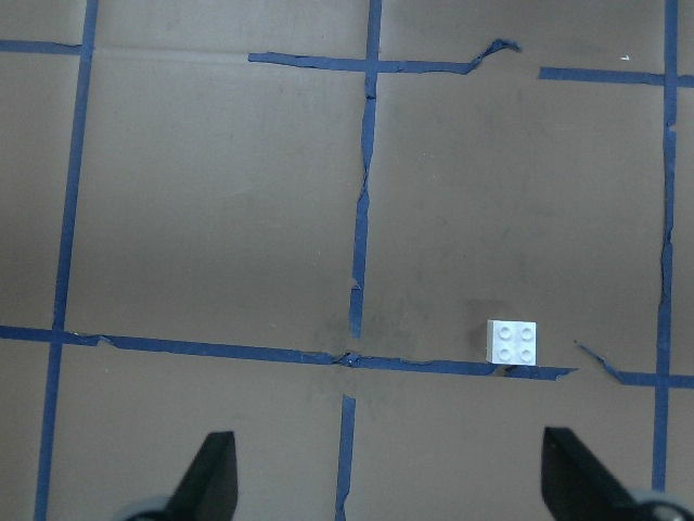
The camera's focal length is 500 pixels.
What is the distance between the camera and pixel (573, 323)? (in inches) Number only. 15.4
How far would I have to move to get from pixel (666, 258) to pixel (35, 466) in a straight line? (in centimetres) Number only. 52.6
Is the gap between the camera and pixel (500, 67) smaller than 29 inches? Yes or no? Yes
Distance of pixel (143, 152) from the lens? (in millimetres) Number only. 417
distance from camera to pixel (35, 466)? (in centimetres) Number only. 40.2
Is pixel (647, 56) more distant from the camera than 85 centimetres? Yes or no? No
